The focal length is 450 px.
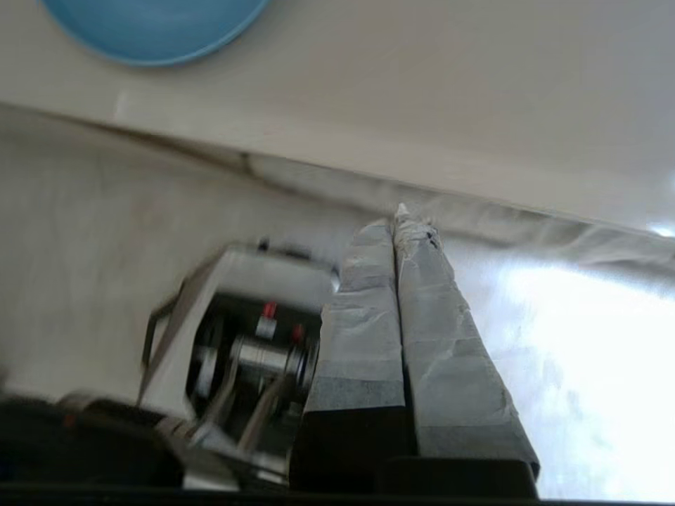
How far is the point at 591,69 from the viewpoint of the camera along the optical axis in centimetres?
27.8

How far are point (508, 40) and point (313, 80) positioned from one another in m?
0.13

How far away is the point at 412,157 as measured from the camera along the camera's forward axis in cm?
29.7

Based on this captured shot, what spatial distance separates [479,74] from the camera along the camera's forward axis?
0.29 m

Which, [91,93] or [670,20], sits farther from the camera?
[91,93]

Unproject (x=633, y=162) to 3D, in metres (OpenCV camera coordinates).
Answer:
(0.188, -0.057, 0.276)

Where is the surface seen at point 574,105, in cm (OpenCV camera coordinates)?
(15.2, -9.5, 28.0)

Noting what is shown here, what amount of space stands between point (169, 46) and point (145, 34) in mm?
21

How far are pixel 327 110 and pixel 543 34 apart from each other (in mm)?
147

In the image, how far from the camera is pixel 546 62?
282 mm

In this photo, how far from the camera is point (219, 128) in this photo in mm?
319

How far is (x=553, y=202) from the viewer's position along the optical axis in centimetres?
28.4

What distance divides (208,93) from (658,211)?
31.0cm

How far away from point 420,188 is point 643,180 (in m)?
0.14

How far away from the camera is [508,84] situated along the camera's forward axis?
28.6 centimetres

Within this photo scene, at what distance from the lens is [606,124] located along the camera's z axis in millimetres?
278

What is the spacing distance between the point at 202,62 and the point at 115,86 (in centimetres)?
6.8

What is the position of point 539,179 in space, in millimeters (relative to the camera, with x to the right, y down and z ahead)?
(131, -48, 285)

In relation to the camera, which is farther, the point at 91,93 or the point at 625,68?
the point at 91,93

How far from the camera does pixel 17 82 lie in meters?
0.34
